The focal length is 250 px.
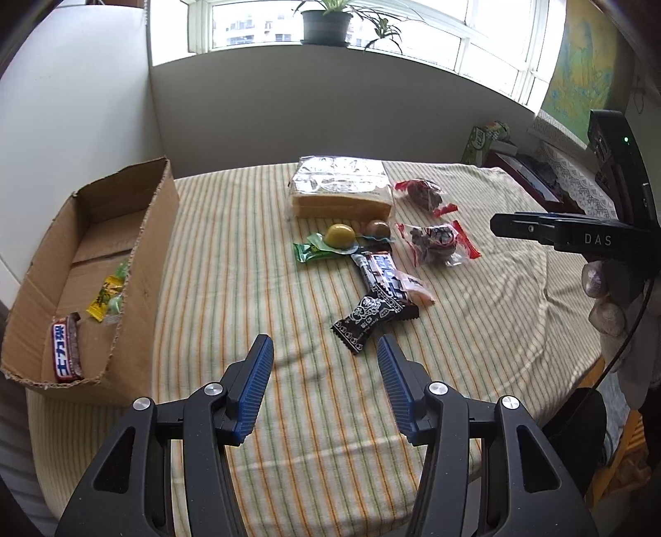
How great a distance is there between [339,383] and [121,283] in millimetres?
215

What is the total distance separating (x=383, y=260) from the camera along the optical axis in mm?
217

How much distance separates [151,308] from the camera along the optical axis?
16.5 centimetres

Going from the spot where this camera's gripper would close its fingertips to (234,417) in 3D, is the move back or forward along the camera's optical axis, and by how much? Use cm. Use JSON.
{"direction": "back", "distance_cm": 6.2}

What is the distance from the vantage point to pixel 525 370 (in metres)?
0.167

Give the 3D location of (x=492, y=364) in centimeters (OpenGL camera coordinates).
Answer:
(14.3, -7.7, -17.4)

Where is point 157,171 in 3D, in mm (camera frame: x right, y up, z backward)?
(-201, 123, -236)

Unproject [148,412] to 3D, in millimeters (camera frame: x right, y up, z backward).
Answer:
(-57, -44, -58)

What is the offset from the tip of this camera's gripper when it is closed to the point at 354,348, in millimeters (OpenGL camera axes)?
(20, -19, -47)

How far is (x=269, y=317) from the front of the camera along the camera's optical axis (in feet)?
0.619

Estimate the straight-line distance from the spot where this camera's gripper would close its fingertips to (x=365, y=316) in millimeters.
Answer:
56

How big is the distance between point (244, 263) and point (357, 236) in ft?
0.370

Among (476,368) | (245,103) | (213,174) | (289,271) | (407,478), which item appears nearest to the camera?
(407,478)

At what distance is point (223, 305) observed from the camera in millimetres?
193

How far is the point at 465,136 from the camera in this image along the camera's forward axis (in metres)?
0.787

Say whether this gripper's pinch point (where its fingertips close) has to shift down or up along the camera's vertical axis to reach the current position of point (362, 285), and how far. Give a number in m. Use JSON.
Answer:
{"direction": "up", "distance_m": 0.025}

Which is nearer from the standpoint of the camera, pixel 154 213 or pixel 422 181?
pixel 154 213

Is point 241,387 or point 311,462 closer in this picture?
point 241,387

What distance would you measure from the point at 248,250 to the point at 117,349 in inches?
5.99

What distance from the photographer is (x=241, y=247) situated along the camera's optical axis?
23.5 cm

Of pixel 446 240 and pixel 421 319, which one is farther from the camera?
pixel 446 240

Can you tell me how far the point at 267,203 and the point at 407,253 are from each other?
0.166 meters

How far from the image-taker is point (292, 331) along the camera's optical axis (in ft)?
0.603

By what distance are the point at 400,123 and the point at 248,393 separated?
88.7 centimetres

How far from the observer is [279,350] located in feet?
0.565

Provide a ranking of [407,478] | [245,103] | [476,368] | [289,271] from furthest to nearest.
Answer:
[245,103], [289,271], [476,368], [407,478]

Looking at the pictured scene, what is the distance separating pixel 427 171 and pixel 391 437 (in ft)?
1.271
